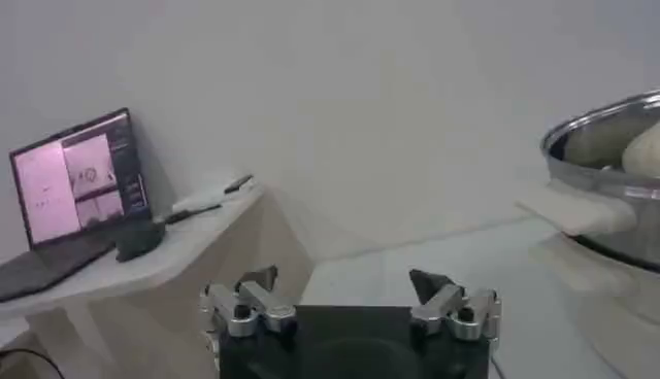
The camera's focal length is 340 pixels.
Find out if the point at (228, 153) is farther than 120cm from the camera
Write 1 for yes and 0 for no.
0
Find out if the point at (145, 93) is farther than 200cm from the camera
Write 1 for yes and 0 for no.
0
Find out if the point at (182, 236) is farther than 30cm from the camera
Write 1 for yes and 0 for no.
1
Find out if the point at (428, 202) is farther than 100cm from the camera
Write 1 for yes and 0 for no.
0
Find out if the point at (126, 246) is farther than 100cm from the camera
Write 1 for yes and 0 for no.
0
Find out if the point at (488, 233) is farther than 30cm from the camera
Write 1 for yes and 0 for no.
1
